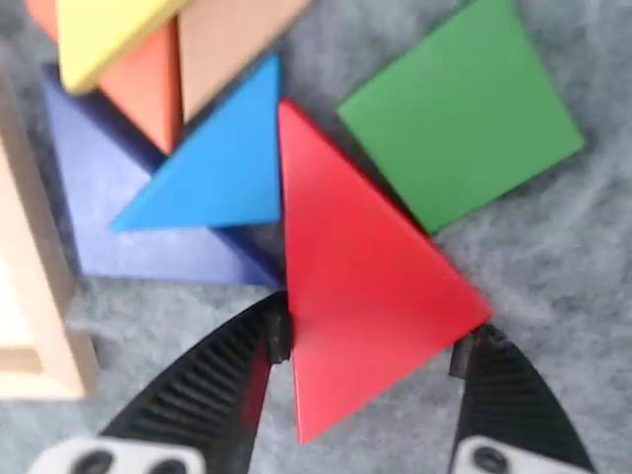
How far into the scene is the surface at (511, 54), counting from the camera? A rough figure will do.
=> ~3 in.
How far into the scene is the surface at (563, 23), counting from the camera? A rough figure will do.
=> ~3 in.
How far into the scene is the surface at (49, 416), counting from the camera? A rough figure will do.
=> ~6 in.
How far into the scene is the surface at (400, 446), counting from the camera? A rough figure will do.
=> ~6 in.
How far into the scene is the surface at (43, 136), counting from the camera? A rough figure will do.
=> ~4 in.
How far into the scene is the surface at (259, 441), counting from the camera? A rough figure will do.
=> ~6 in.
